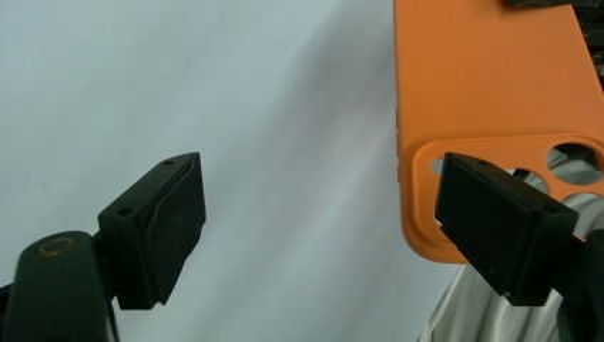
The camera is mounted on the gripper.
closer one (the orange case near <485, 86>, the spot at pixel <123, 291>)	spot at pixel <123, 291>
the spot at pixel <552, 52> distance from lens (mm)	126
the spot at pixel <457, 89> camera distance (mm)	129
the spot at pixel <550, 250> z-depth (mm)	69
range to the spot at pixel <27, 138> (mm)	176
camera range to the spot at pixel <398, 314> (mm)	236
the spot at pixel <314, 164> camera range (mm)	222
